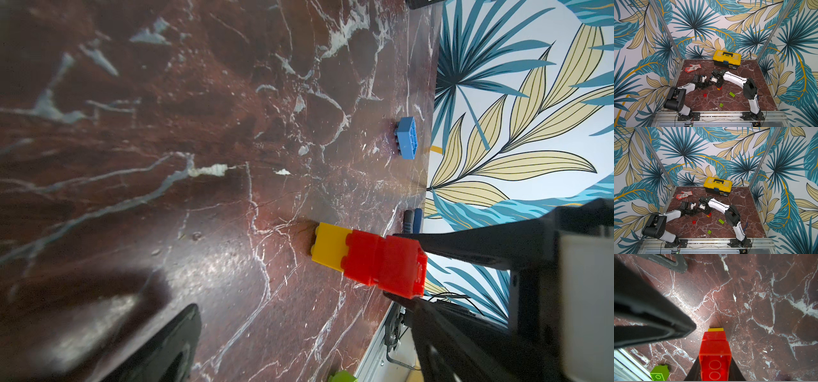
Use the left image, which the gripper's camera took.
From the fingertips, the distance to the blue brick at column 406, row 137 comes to 32.4 cm.
